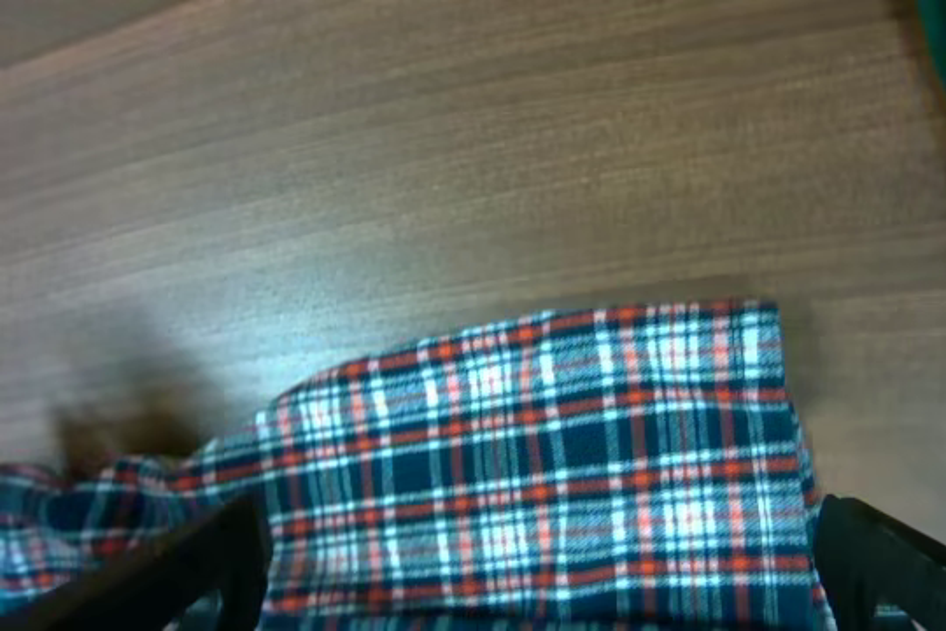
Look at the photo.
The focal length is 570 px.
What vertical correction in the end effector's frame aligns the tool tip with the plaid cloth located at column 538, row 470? Down by 10.5 centimeters
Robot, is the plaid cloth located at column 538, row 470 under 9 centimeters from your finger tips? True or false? False
